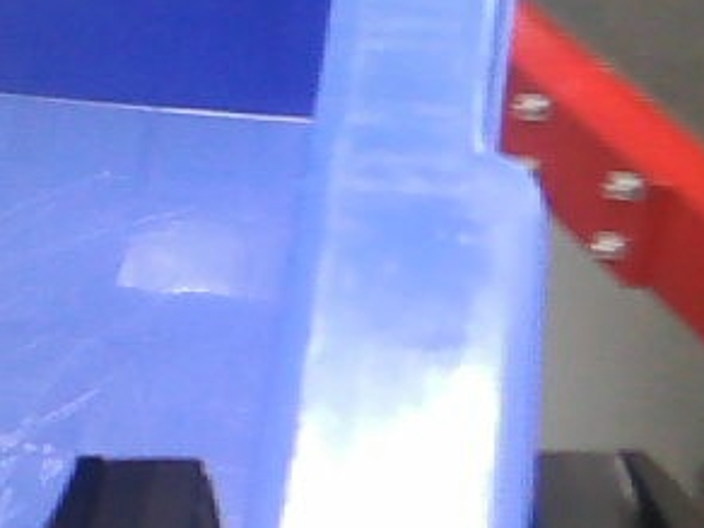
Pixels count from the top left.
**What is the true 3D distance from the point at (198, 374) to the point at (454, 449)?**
approximately 7.7 in

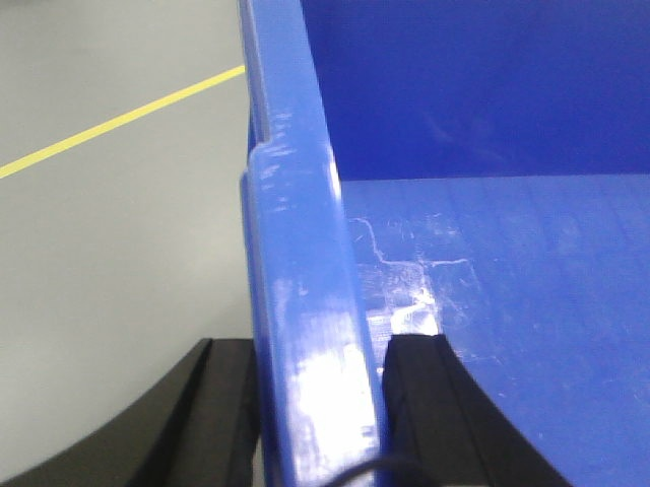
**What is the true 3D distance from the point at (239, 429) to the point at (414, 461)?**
approximately 1.1 in

